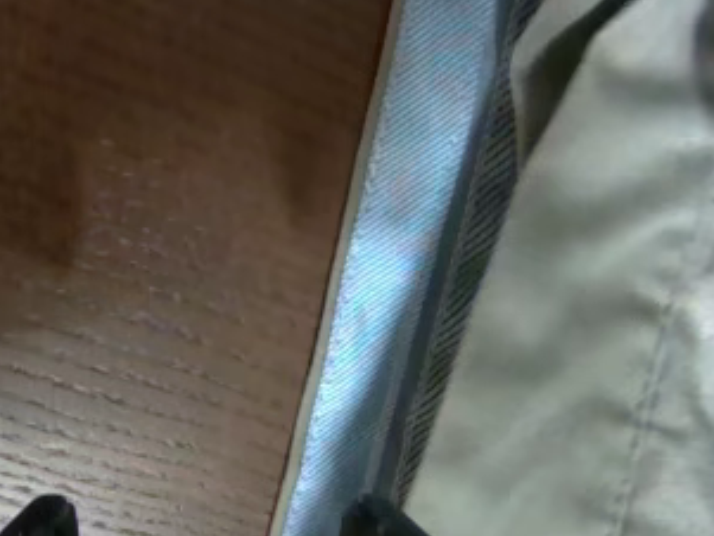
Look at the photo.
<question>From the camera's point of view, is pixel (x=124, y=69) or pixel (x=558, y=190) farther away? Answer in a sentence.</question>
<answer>Seen from the camera, of pixel (x=558, y=190) and pixel (x=124, y=69) the further one is pixel (x=558, y=190).</answer>
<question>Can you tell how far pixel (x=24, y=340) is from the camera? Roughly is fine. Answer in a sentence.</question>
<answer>Pixel (x=24, y=340) lies at roughly 119 mm from the camera.</answer>
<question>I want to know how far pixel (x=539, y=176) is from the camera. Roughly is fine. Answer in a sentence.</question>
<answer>The depth at pixel (x=539, y=176) is 138 mm.</answer>
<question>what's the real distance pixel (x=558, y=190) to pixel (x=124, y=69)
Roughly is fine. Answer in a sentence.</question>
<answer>The 3D distance between pixel (x=558, y=190) and pixel (x=124, y=69) comes to 76 mm.</answer>
